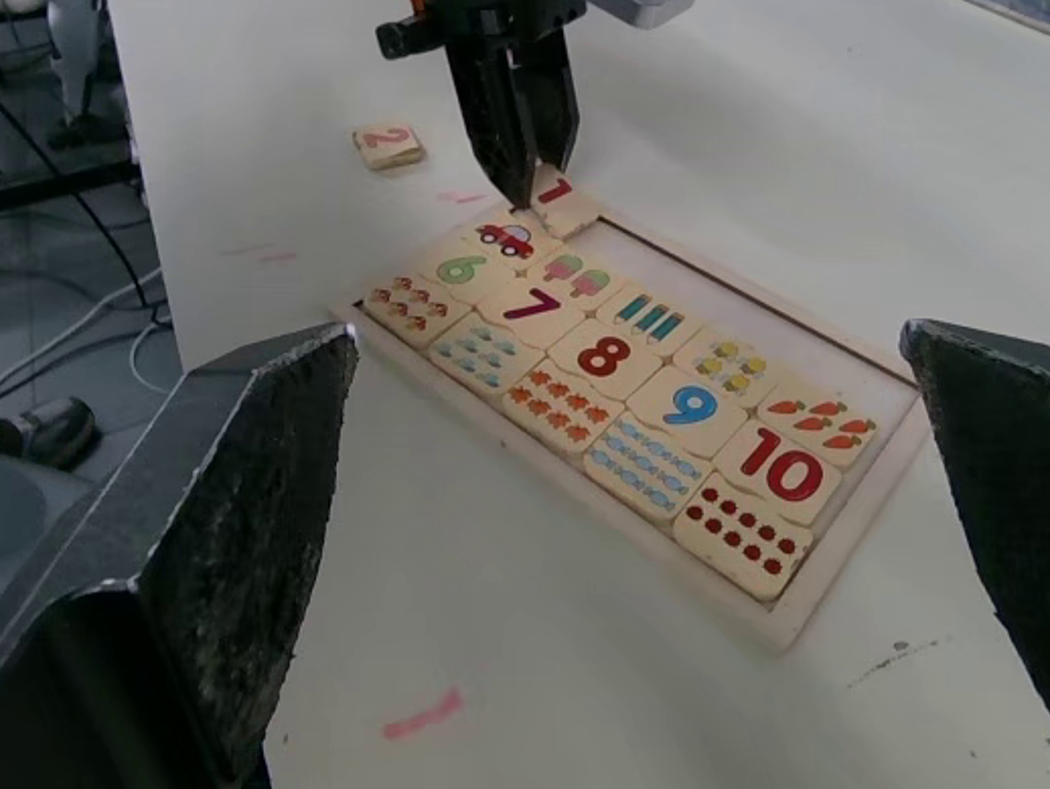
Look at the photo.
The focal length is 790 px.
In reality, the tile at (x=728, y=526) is 1.4 inches wide.
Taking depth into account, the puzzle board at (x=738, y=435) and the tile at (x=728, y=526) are 1.4 inches apart.
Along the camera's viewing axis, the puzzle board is 10.3 inches out.
